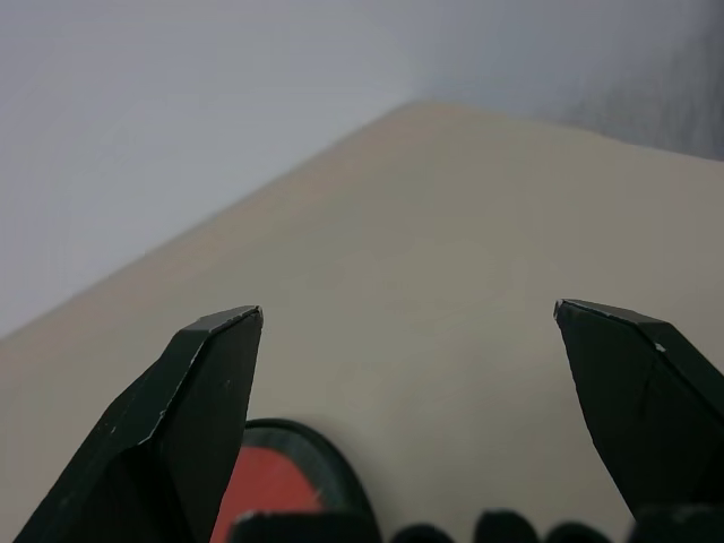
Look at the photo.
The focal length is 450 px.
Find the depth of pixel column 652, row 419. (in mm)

70 millimetres.

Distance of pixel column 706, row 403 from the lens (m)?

0.061 metres.

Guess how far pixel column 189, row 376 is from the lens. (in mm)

67 millimetres.

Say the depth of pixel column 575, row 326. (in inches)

3.7 inches.

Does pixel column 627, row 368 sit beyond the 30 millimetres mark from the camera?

Yep.

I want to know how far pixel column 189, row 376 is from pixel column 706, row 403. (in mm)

74 millimetres.

